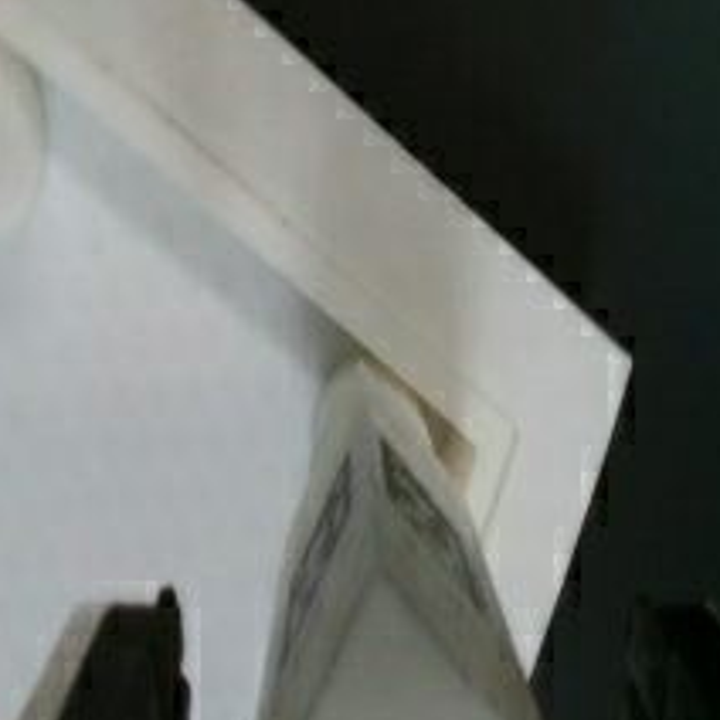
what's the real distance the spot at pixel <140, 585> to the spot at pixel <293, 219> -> 83mm
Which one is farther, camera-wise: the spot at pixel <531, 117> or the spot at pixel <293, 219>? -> the spot at pixel <531, 117>
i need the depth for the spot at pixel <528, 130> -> 147mm
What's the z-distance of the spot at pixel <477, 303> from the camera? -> 124mm
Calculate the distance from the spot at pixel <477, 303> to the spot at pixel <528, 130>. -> 41mm
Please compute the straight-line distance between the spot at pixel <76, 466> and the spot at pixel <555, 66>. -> 147mm
